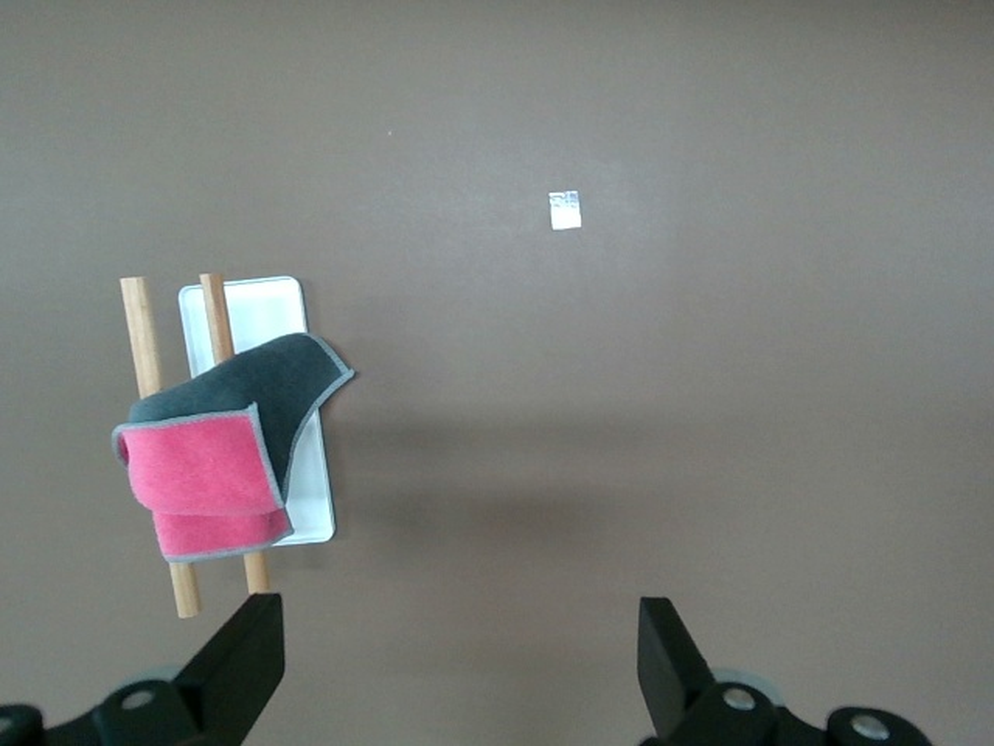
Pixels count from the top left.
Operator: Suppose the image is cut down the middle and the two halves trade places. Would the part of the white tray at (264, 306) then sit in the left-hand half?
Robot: No
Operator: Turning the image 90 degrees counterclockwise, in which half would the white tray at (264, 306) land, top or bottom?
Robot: Bottom
